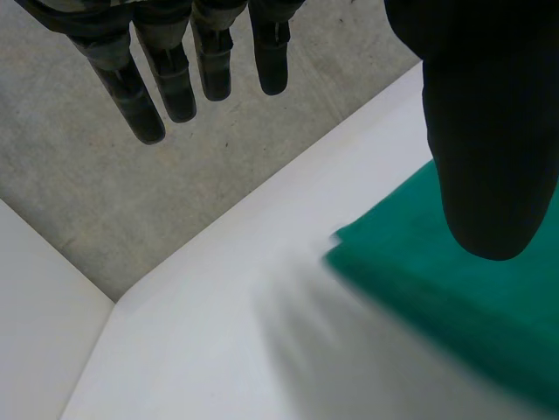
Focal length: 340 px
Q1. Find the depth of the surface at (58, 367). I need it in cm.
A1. 45 centimeters

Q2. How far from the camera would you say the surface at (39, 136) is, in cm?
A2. 57 centimeters

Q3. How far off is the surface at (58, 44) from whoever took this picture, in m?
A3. 0.55 meters

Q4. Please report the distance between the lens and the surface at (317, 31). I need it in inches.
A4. 25 inches

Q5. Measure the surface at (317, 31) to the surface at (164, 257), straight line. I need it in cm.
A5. 52 centimeters

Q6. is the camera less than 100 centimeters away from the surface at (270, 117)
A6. yes

